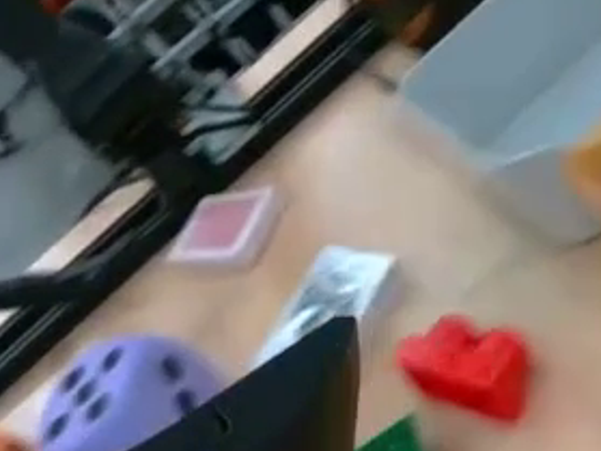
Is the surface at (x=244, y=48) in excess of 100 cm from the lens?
yes
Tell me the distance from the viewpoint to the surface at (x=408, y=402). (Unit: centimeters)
37.2 cm
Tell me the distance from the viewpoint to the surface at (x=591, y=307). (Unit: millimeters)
330 mm
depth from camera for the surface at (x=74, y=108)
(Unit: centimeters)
58.2 cm
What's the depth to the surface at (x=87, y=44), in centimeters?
58.7 cm
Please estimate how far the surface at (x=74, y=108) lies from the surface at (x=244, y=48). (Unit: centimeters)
168.9 cm
